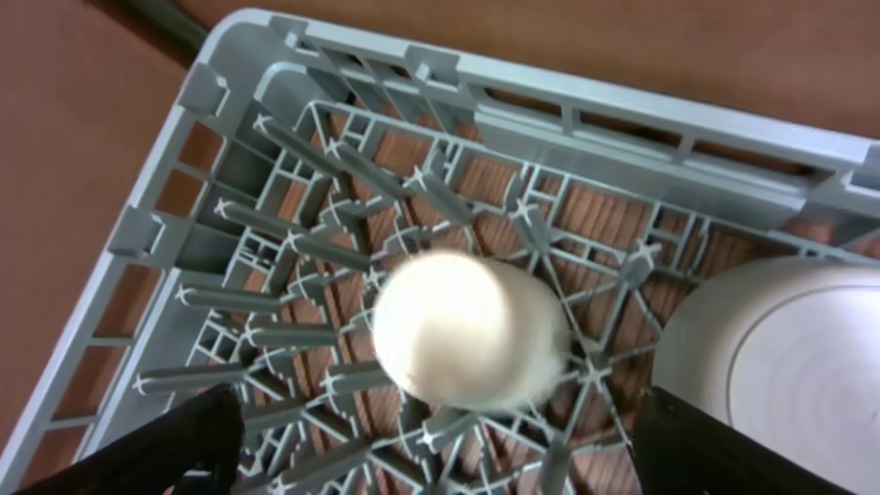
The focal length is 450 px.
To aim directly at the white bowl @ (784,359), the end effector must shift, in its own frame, down.
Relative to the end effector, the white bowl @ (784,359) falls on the right.
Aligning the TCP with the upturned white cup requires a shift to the right.
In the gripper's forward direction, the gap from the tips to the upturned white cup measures 0.063m.
